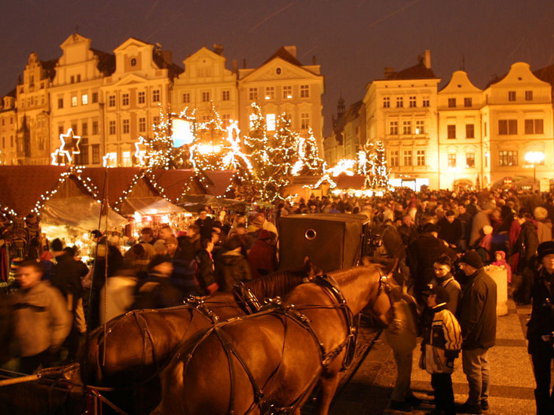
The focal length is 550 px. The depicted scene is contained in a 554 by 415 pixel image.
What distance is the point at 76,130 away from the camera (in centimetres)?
5489

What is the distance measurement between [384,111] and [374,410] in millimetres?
50780

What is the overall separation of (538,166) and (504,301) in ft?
151

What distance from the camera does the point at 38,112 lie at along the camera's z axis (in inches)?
2270

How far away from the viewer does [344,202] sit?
21.6 m

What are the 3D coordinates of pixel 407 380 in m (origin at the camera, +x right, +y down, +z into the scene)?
(1.33, 1.77, 5.55)

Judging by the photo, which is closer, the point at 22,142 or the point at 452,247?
the point at 452,247

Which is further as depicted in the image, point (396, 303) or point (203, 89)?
point (203, 89)

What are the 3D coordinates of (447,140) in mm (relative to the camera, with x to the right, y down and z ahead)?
(16685, -6572, 53222)

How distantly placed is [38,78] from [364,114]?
36.9m

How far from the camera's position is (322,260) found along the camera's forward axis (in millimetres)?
7851

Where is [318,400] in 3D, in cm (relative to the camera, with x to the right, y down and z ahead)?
(35, 164, 463)

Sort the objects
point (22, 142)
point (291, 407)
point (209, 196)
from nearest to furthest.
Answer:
point (291, 407), point (209, 196), point (22, 142)

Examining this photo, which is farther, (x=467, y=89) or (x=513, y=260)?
(x=467, y=89)

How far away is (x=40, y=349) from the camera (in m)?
4.79

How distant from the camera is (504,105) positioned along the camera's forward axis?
164 feet

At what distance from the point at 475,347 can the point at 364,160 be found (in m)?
44.5

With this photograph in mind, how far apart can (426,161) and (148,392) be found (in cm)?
5184

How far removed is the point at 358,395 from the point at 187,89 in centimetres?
4711

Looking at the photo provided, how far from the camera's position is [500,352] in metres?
7.30

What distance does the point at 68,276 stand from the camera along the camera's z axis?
6.58m

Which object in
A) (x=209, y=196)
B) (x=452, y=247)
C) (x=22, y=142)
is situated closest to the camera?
(x=452, y=247)

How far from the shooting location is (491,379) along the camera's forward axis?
20.6ft
